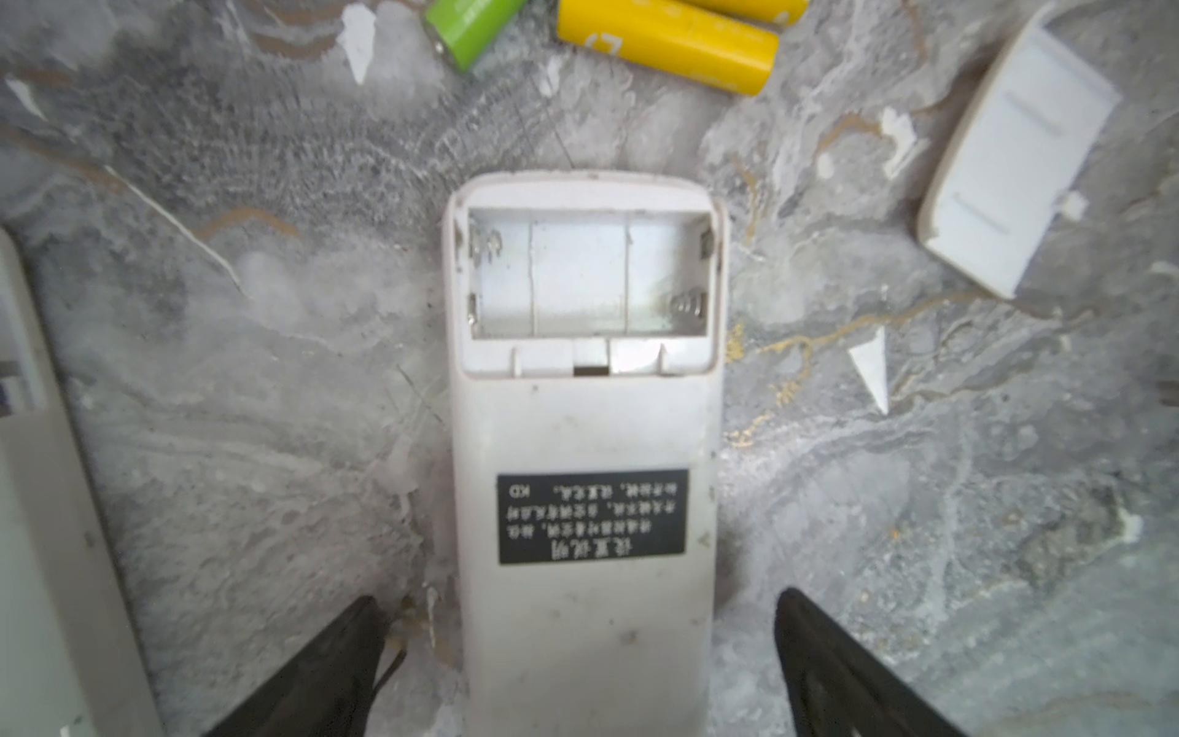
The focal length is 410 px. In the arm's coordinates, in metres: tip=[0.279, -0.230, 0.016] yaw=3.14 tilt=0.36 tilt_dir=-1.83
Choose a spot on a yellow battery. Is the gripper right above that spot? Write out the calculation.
Yellow battery: pixel (665, 34)
Spot straight below the gripper: (573, 619)
Offset right in the image ≈ 0.018 m
Offset up in the image ≈ 0.114 m
Image right, in the arm's axes = (cos(yaw), sin(yaw)) = (cos(3.14), sin(3.14)) = (-1.000, 0.002)
Image up, in the arm's axes = (-sin(yaw), cos(yaw)) = (-0.002, -1.000)
Move = offset right × image right + offset up × image up = 0.018 × (-1.000, 0.002) + 0.114 × (-0.002, -1.000) = (-0.018, -0.114) m
New position = tip + move = (0.279, -0.230) + (-0.018, -0.114) = (0.261, -0.344) m
Length of the move = √((-0.018)² + (-0.114)²) = 0.115 m
Lined up (within 0.02 m)? 0.115 ≥ 0.02, so no
